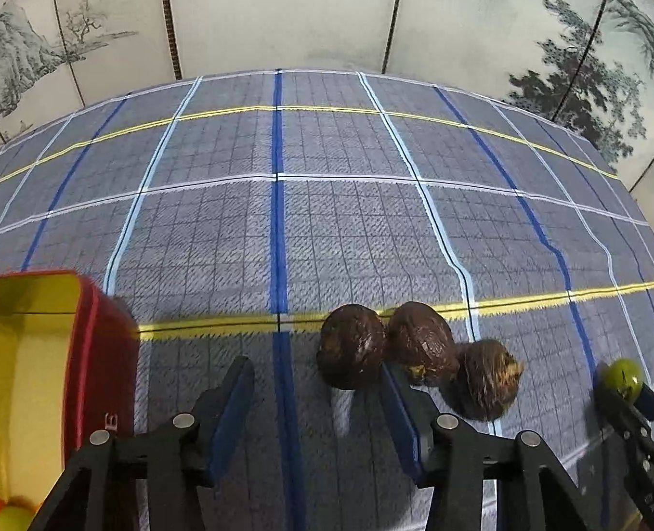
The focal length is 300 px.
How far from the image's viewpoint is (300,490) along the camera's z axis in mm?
98

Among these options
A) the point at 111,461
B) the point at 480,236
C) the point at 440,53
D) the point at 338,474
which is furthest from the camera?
the point at 440,53

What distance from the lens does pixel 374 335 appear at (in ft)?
0.364

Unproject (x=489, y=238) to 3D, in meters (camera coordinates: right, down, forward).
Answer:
(0.115, -0.021, 0.187)

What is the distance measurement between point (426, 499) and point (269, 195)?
19.5 centimetres

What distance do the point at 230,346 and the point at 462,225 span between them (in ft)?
0.547

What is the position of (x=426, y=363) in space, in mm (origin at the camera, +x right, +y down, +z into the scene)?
(40, 39, 110)

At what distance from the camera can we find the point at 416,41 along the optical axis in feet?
1.726

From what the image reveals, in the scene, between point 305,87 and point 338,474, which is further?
point 305,87

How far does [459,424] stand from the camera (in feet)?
0.228

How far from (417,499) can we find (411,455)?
6.6cm

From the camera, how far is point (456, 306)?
154mm

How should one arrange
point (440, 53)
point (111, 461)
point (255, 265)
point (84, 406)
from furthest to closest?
point (440, 53) → point (255, 265) → point (84, 406) → point (111, 461)

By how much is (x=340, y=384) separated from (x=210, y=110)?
27.5cm

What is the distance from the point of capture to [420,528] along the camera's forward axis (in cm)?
8.9

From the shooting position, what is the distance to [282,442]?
4.31 inches

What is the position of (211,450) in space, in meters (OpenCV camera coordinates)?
(-0.030, 0.047, 0.061)

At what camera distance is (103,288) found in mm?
139

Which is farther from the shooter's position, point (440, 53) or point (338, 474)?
point (440, 53)

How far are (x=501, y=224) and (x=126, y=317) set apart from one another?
9.88 inches

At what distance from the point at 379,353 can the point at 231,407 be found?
59 millimetres

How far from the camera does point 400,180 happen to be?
208mm

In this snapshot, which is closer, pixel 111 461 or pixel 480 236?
pixel 111 461
